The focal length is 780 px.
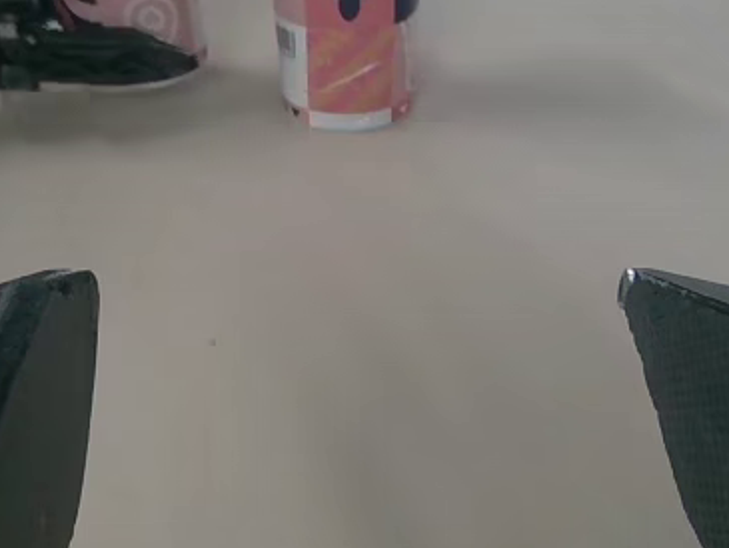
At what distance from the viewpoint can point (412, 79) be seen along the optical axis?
368 mm

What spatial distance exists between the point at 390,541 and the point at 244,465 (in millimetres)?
44

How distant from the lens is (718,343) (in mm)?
86

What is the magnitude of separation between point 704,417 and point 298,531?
0.431 ft

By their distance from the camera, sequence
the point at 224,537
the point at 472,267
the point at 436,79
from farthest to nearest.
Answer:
the point at 436,79
the point at 472,267
the point at 224,537

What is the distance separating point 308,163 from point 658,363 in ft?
0.836

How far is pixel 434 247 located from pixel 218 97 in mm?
163

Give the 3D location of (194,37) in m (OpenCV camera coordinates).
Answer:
(-0.088, -0.122, 0.392)

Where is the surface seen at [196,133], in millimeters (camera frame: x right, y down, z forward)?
(-80, -67, 363)

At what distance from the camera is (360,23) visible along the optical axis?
33.9 centimetres

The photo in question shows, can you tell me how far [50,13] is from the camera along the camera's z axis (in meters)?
0.362

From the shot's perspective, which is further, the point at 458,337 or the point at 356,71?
the point at 356,71

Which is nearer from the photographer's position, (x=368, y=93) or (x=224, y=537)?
(x=224, y=537)

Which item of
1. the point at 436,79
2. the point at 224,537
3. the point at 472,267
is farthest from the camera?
the point at 436,79

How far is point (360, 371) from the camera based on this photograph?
0.793 ft

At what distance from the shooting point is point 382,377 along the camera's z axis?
0.240 metres

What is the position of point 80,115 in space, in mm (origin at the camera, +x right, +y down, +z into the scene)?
(-144, -80, 380)

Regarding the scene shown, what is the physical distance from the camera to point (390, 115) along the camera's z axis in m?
0.366

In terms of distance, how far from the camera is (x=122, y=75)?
365mm

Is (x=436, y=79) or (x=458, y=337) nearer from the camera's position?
(x=458, y=337)

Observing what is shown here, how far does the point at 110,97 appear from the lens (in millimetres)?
396

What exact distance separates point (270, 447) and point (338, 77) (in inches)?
7.58

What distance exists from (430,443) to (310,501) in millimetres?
37
